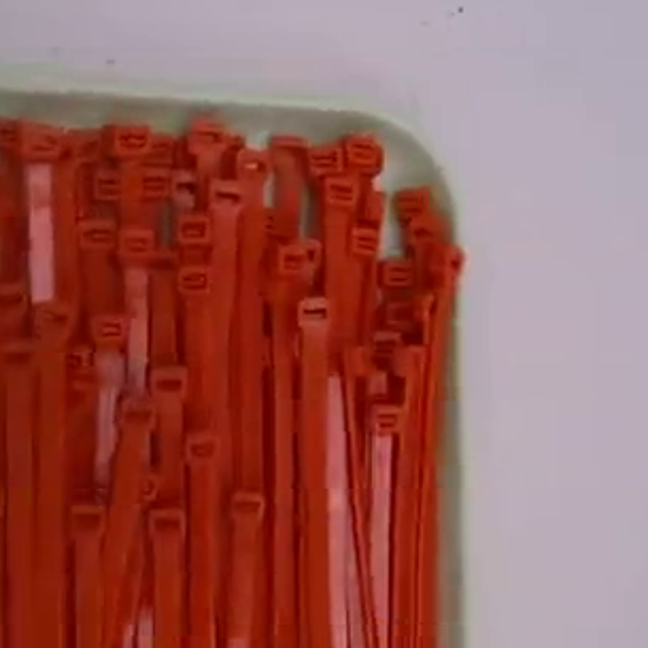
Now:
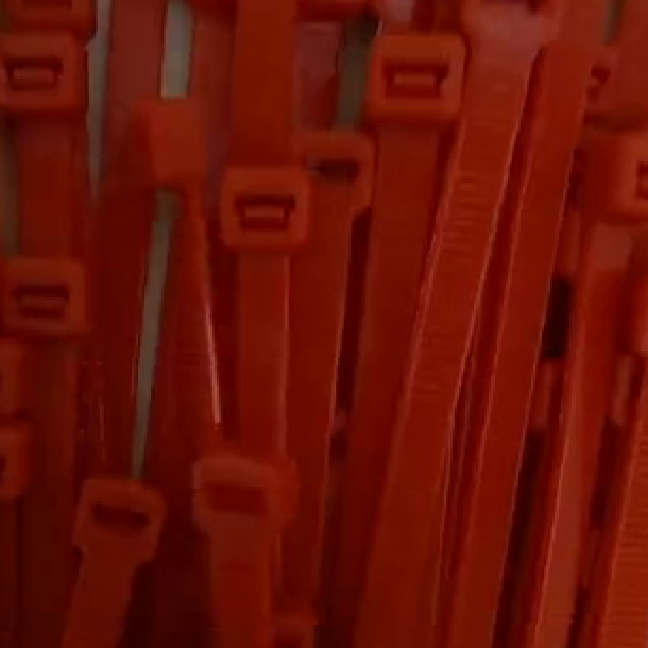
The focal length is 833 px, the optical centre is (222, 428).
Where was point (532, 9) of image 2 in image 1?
[236, 202]
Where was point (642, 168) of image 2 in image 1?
[286, 257]
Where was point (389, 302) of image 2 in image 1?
[197, 318]
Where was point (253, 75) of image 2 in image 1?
[131, 232]
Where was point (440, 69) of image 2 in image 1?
[204, 226]
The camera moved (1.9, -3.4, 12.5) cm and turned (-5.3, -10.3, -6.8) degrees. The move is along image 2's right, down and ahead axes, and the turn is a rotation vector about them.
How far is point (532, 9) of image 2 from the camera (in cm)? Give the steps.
In image 1: (236, 202)
Lens distortion: small
Without the rotation = (236, 202) rotated by (5.3, 10.3, 6.8) degrees = (424, 123)
Shift in y = 123 − 9 = 114 px
Pixels from centre = 123 − 428 = -305 px
Depth = (focal length × move down − pixels from centre × move ahead) ÷ shift = (833 × (-3.4) − (-305) × 12.5) ÷ 114 = (-2832.2 − (-3812.5)) ÷ 114 = 980.3 ÷ 114 = 8.6 cm
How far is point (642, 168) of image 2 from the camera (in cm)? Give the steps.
In image 1: (286, 257)
Lens distortion: small
Without the rotation = (286, 257) rotated by (5.3, 10.3, 6.8) degrees = (470, 186)
Shift in x = 470 − 642 = -172 px
Pixels from centre = 470 − 222 = 248 px
Depth = (focal length × move right − pixels from centre × move ahead) ÷ shift = (833 × 1.9 − 248 × 12.5) ÷ (-172) = (1582.7 − 3100) ÷ (-172) = -1517.3 ÷ (-172) = 8.8 cm
